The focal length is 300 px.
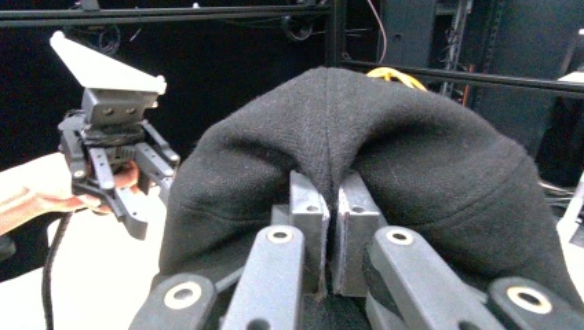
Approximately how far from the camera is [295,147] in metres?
0.09

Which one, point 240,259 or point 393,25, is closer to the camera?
point 240,259

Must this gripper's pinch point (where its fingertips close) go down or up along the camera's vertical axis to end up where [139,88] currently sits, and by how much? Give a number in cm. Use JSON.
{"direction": "up", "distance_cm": 7.7}

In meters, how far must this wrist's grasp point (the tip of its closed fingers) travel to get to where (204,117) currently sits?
1.28

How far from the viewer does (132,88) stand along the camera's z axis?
27.1 centimetres

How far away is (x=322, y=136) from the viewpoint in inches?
3.64

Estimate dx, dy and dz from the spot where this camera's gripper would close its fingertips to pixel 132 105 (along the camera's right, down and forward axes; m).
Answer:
(-0.159, -0.063, 0.170)

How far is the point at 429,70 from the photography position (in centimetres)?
119.4

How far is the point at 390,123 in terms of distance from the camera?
0.303 feet

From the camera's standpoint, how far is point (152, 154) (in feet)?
0.94

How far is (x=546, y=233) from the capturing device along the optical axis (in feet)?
0.28

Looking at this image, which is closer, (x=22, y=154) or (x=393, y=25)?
(x=22, y=154)

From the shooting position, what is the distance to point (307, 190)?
0.09m

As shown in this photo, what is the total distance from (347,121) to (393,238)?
0.131 feet

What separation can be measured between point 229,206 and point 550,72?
1594 mm

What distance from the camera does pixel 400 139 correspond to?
97 millimetres

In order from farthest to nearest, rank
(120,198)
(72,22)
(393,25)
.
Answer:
(393,25) → (72,22) → (120,198)

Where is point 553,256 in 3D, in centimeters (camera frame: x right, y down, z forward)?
(7.6, 2.7, 8.6)

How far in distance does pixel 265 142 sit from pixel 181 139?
1285mm

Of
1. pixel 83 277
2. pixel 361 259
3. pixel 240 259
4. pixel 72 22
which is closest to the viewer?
pixel 361 259

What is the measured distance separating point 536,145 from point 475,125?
4.779 ft

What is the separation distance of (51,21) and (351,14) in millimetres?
1191

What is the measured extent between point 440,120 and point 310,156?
0.04 meters

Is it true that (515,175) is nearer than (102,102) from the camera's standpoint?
Yes

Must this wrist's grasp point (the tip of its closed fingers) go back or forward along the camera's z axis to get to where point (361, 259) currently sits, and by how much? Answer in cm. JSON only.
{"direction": "back", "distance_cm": 3.4}

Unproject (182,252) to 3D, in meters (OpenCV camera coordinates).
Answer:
(-0.038, 0.031, 0.104)

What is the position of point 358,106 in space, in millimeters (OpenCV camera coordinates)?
(22, -19, 96)
